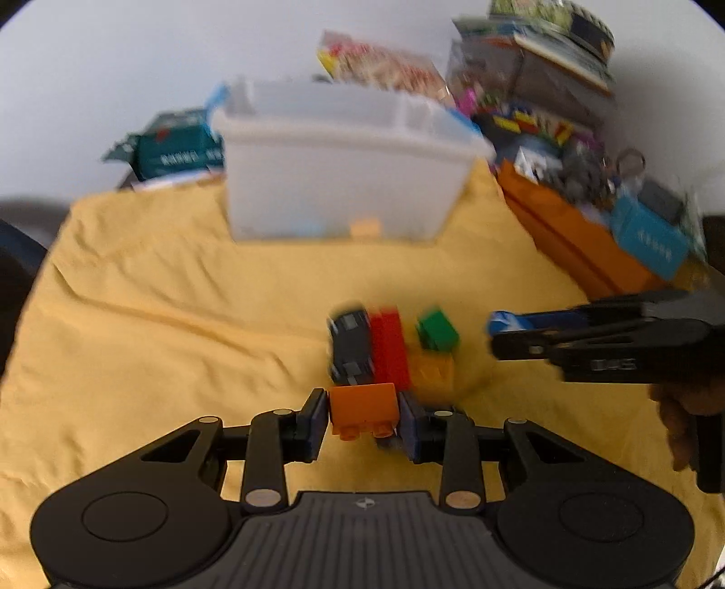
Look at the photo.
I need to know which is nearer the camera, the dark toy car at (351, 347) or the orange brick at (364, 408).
The orange brick is closest.
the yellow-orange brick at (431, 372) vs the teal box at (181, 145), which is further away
The teal box is farther.
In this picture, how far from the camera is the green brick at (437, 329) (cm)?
Close to 25.4 centimetres.
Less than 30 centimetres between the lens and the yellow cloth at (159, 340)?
Yes
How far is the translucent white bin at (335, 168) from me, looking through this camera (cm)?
I'd say 28.5 centimetres.
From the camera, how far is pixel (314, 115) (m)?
About 0.376 metres from the camera.
